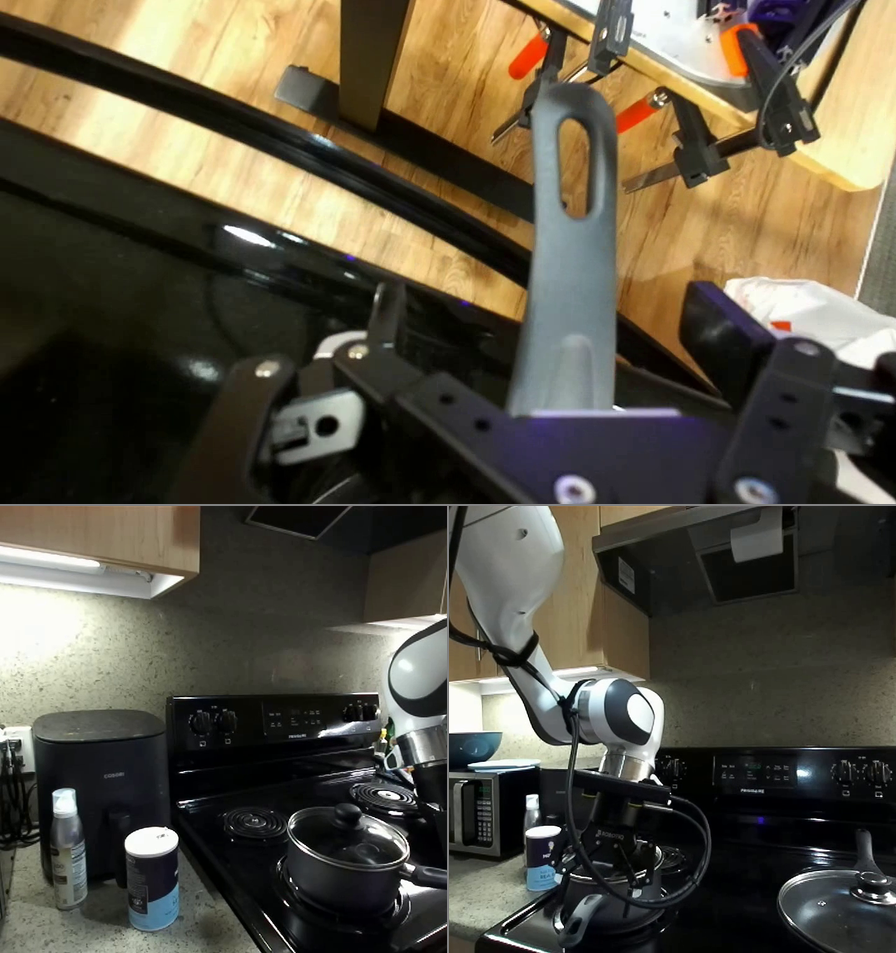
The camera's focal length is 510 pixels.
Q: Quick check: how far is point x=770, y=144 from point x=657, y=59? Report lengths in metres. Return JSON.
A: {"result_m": 0.114}
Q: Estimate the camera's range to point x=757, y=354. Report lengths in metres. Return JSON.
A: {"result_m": 0.124}
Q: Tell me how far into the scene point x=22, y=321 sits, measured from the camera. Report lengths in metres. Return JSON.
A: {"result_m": 0.214}
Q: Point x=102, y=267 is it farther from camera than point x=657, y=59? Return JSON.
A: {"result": false}
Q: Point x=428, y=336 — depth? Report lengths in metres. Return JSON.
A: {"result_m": 0.248}
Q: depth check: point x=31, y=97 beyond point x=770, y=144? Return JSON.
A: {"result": true}
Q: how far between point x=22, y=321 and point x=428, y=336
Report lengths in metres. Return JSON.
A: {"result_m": 0.172}
